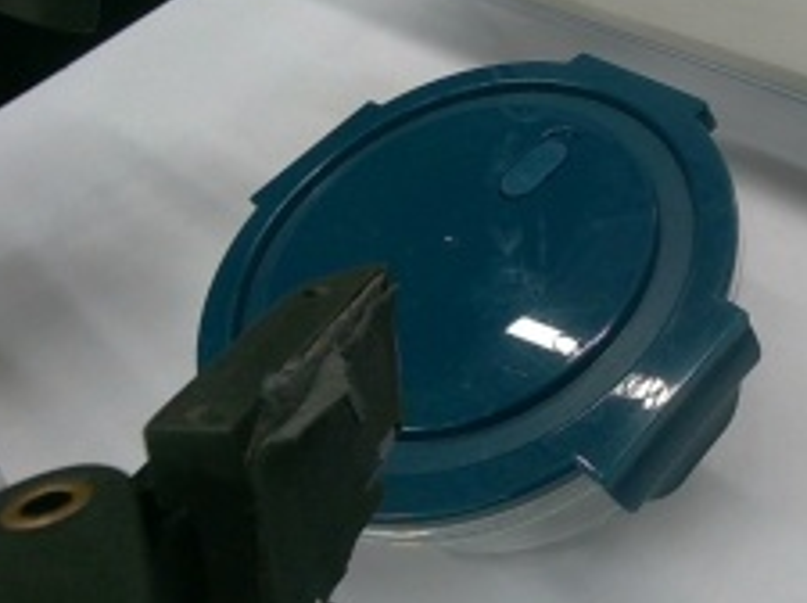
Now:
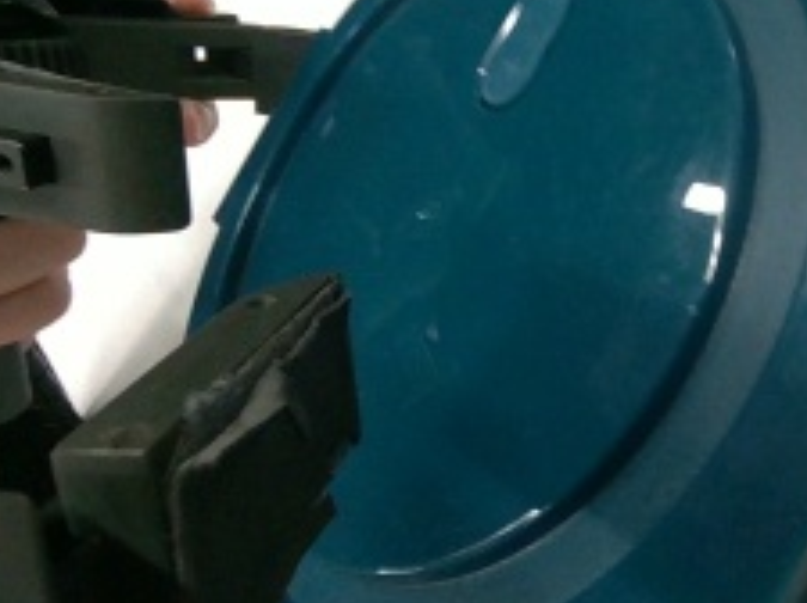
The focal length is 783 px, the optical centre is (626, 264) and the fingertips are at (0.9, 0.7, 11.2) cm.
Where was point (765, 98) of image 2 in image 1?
[664, 239]
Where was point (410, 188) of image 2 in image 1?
[435, 223]
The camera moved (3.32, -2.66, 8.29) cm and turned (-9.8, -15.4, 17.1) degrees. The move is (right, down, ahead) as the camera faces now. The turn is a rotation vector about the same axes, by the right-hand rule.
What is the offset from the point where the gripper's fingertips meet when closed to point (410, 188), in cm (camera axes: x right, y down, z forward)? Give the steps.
Same point in image 1: (435, 223)
Lens distortion: small
Without the rotation = (435, 223) rotated by (9.8, 15.4, -17.1) degrees = (622, 118)
Parallax in x = 622 − 410 = 212 px
Pixels from centre = 622 − 626 = -4 px
Depth = (focal length × move right − pixels from centre × move ahead) / parallax = (783 × 3.32 − (-4) × 8.29) / 212 = (2599.56 − (-33.16)) / 212 = 2632.72 / 212 = 12.4 cm
Right of the camera = (x − centre x) × depth / focal length = (410 − 626) × 12.4 / 783 = -3.4 cm
Down from the camera = (y − centre y) × depth / focal length = (188 − 264) × 12.4 / 783 = -1.2 cm
From the fingertips = (right, down, depth) − fingertips = (-3.4, -1.2, 12.4) − (0.9, 0.7, 11.2) = (-4.3, -1.9, 1.2) cm
Between the fingers? no
